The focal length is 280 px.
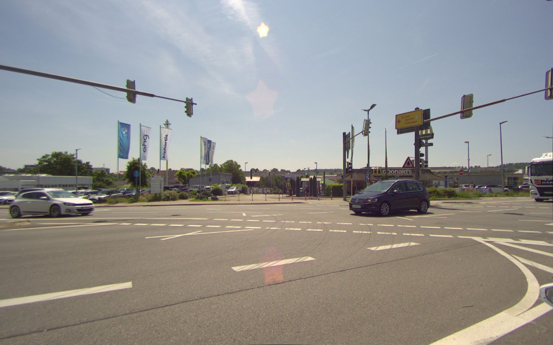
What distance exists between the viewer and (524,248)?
5.92 metres

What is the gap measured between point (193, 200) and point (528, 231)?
2302cm

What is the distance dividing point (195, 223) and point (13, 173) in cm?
8820

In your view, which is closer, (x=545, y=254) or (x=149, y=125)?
(x=545, y=254)

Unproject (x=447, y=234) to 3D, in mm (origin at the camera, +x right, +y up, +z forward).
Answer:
(4361, -1485, 7339)

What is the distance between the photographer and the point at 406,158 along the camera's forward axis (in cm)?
1896

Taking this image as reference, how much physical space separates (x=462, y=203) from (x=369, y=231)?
1307 centimetres

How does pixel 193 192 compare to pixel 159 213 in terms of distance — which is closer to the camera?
pixel 159 213

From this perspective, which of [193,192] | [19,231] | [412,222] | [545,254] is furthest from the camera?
[193,192]

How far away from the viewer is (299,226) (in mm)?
8630

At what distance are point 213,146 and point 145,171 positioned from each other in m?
13.2

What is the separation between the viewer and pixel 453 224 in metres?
8.94

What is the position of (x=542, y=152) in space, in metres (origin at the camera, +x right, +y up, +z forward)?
(21.43, 1.72, 22.99)

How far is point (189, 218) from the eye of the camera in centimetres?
1040

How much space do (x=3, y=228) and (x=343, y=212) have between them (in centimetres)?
1174

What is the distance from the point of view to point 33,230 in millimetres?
8119

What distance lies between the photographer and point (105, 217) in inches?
446

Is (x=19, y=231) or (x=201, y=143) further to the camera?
(x=201, y=143)

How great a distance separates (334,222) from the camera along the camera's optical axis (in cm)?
925

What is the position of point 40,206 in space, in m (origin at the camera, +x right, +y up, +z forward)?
(-11.85, -1.53, 14.13)

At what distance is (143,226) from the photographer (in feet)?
29.0

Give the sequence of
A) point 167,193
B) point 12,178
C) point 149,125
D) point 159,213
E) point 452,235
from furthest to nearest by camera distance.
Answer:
point 12,178 > point 149,125 > point 167,193 > point 159,213 > point 452,235

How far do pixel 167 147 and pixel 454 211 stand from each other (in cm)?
2953
